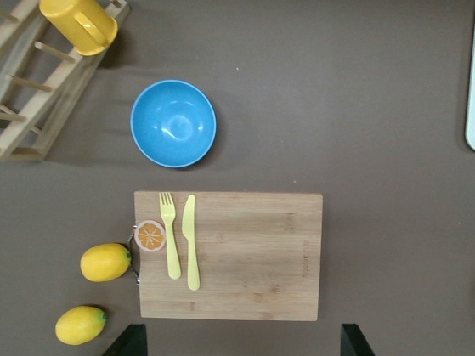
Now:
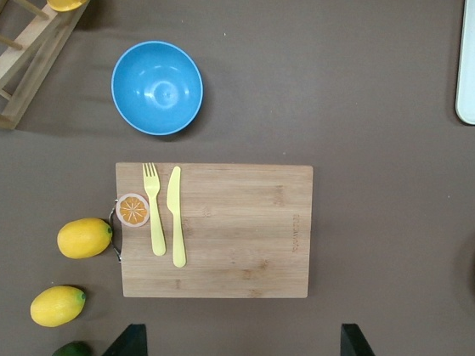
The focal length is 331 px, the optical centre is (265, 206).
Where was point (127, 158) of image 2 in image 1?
[145, 187]
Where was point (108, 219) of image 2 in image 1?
[127, 244]
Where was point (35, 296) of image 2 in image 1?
[59, 315]
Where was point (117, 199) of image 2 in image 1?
[136, 225]
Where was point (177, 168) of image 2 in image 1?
[191, 197]
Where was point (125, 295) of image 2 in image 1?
[142, 315]
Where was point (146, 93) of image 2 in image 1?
[163, 128]
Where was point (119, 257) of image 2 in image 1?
[137, 279]
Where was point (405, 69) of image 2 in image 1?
[414, 99]
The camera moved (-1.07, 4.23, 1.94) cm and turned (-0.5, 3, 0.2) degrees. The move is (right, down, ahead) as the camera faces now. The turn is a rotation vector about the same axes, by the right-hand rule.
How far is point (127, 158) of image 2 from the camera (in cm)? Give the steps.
Same point in image 1: (145, 187)
Lens distortion: small
Without the rotation = (145, 187) rotated by (0.5, -3, -0.2) degrees = (125, 184)
Disparity in y = 184 - 158 = 26 px
Pixels from centre = 184 - 206 = -22 px
Depth = (focal length · move down - pixels from centre · move ahead) / disparity = (331 · 4.23 - (-22) · 1.94) / 26 = (1400.13 - (-42.68)) / 26 = 1442.81 / 26 = 55.5 cm
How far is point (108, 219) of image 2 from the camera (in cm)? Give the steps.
Same point in image 1: (127, 244)
Lens distortion: small
Without the rotation = (127, 244) rotated by (0.5, -3, -0.2) degrees = (106, 242)
Disparity in y = 242 - 219 = 23 px
Pixels from centre = 242 - 206 = 36 px
Depth = (focal length · move down - pixels from centre · move ahead) / disparity = (331 · 4.23 - 36 · 1.94) / 23 = (1400.13 - 69.84) / 23 = 1330.29 / 23 = 57.8 cm
